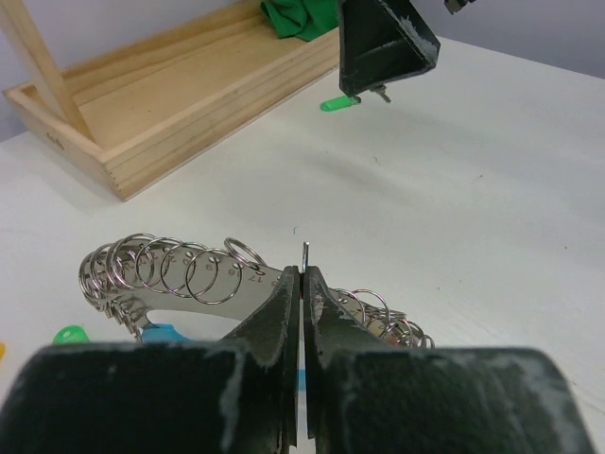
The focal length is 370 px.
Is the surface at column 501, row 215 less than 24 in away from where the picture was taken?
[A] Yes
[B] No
[A]
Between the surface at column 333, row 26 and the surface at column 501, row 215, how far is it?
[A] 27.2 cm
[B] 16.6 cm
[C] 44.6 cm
[C]
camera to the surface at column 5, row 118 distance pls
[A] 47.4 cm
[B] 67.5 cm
[A]
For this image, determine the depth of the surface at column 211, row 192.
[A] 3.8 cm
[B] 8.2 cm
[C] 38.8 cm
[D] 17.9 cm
[C]
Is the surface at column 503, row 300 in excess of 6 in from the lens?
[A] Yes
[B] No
[A]
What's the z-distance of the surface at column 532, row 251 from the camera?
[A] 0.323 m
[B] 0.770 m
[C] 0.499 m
[A]
